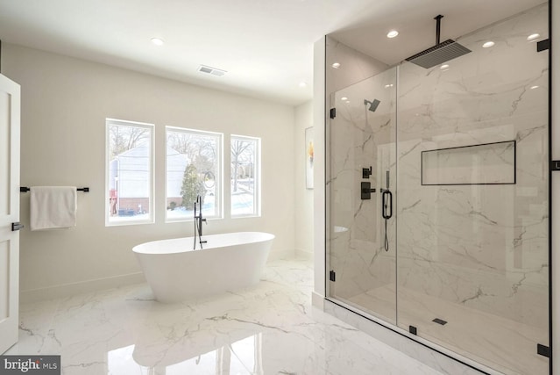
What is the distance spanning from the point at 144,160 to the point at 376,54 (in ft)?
10.5

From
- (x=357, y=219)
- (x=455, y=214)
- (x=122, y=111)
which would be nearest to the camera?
(x=455, y=214)

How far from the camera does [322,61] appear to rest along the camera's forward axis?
2.87 metres

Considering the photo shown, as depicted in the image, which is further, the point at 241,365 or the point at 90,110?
the point at 90,110

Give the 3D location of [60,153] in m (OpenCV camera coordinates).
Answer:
(-2.46, -0.38, 3.11)

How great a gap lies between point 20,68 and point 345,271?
13.2ft

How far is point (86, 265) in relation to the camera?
3.26 meters

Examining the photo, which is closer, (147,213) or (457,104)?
(457,104)

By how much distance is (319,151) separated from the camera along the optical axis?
294 cm

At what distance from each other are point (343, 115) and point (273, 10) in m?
1.16

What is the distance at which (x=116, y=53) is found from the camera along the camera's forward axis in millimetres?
3089

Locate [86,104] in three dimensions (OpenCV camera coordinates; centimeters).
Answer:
(-227, -98, 326)

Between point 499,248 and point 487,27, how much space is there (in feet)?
6.54

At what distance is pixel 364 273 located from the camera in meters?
2.94

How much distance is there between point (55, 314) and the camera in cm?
270

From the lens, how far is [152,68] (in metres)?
3.49

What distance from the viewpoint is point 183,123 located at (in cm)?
392

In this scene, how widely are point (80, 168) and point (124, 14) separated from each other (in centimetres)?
179

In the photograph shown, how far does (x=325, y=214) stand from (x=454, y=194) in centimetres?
118

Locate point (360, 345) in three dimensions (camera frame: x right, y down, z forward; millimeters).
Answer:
(643, 1258, 2212)

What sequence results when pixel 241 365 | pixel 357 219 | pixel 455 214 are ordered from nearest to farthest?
pixel 241 365
pixel 455 214
pixel 357 219

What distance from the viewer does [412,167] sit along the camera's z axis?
272 centimetres
